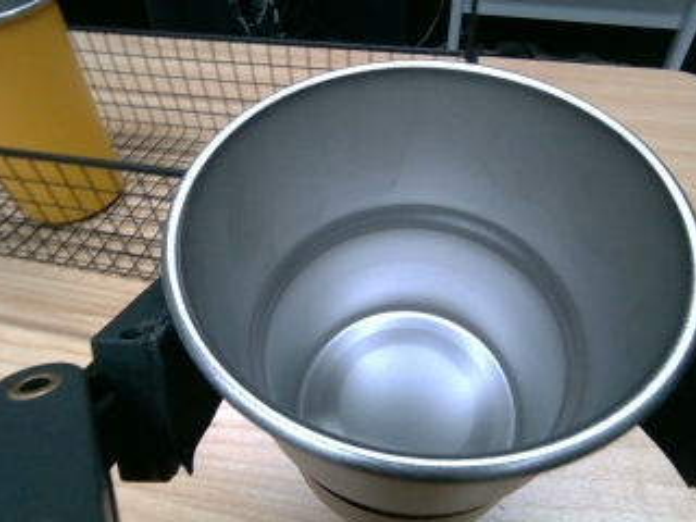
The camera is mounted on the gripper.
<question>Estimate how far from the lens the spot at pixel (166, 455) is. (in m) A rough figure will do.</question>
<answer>0.07 metres</answer>
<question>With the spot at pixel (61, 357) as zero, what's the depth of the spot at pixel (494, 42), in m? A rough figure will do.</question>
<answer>1.71 metres</answer>
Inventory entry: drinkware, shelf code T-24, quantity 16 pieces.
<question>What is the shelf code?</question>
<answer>The shelf code is T-24.</answer>
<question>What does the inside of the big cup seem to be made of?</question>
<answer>It seems to be made of shiny metal.</answer>
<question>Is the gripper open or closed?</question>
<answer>The gripper is open, with its jaws spread on either side of the large cup.</answer>
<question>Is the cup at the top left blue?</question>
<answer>No, it's yellow.</answer>
